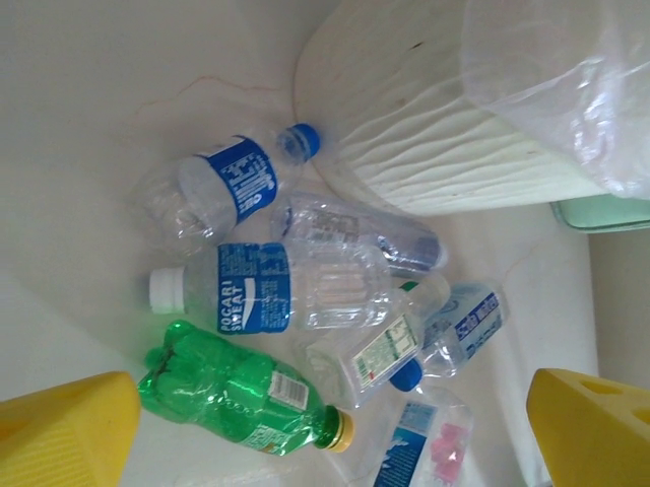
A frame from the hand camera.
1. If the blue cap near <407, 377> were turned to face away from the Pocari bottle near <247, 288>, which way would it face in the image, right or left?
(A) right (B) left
A
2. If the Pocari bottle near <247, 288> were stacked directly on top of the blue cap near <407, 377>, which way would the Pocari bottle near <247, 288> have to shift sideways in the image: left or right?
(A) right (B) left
A
